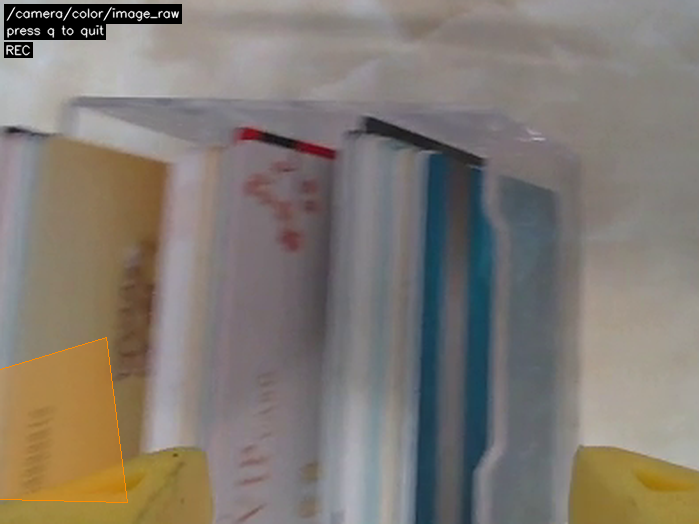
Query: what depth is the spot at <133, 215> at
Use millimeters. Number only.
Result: 164
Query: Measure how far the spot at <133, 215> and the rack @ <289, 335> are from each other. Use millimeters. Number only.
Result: 47
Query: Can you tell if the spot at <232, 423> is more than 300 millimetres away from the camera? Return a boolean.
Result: false
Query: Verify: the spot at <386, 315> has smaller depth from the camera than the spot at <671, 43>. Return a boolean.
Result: true
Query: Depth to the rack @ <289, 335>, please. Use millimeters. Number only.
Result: 155
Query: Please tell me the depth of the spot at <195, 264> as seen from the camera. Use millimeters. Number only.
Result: 149
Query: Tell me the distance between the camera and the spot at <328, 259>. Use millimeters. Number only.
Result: 163
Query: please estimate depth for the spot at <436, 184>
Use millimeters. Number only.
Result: 148
